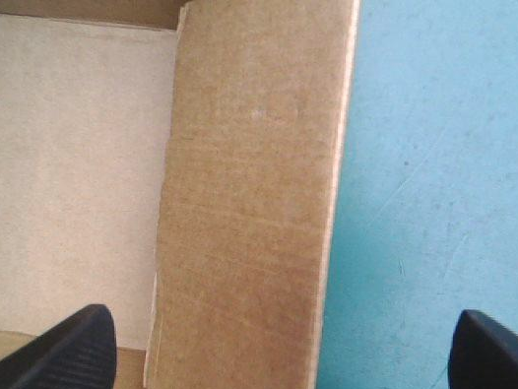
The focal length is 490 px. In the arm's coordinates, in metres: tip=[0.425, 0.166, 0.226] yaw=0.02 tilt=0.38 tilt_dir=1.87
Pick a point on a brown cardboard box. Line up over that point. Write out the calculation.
Brown cardboard box: pixel (61, 231)
Spot straight below the gripper: (293, 315)
Gap right in the image ≈ -0.139 m
Gap up in the image ≈ 0.020 m
Image right, in the arm's axes = (cos(yaw), sin(yaw)) = (cos(0.02), sin(0.02)) = (1.000, 0.020)
Image up, in the arm's axes = (-sin(yaw), cos(yaw)) = (-0.020, 1.000)
Move = gap right · image right + gap up · image up = -0.139 · (1.000, 0.020) + 0.020 · (-0.020, 1.000) = (-0.139, 0.017) m
Goal = tip + move = (0.425, 0.166) + (-0.139, 0.017) = (0.286, 0.183) m
Length of the move = √((-0.139)² + 0.017²) = 0.140 m
Lined up before moving (within 0.02 m)? 0.140 ≥ 0.02, so no
